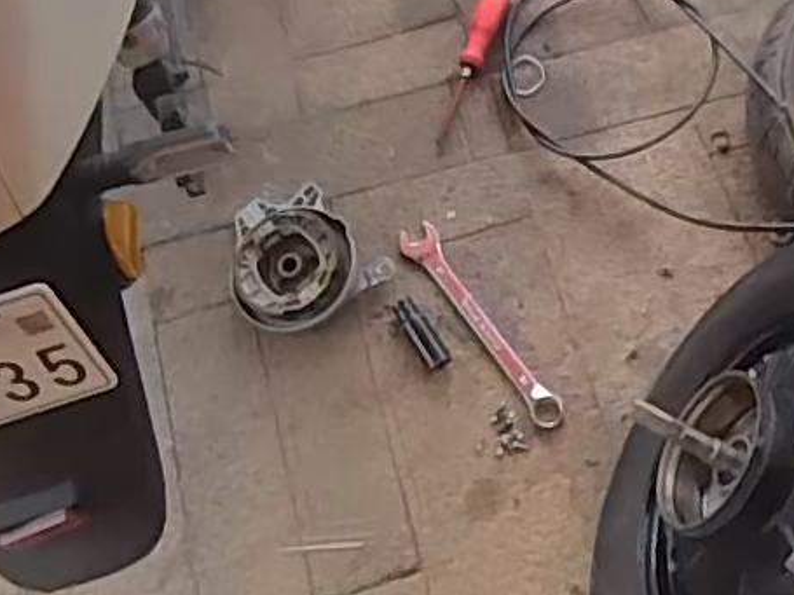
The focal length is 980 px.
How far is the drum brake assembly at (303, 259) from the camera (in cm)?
98.6
